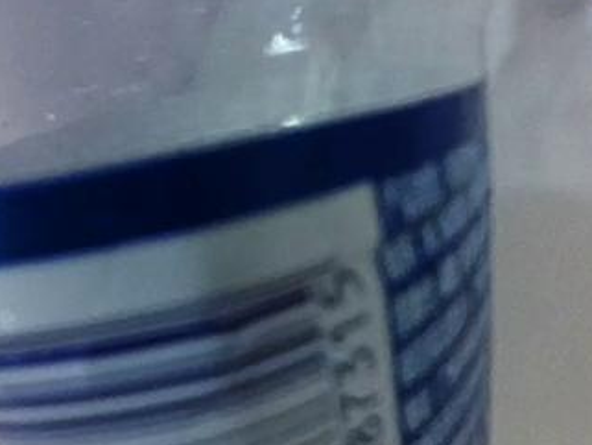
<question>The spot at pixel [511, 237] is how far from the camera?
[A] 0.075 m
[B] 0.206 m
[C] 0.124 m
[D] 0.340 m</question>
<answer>[B]</answer>
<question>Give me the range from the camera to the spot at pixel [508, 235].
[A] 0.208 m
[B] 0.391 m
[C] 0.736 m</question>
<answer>[A]</answer>
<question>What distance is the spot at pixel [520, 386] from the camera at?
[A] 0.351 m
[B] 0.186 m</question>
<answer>[B]</answer>
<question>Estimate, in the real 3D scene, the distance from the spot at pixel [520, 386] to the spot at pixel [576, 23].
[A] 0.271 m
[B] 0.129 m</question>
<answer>[B]</answer>
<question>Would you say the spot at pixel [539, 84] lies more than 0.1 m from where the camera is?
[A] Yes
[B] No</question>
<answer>[A]</answer>
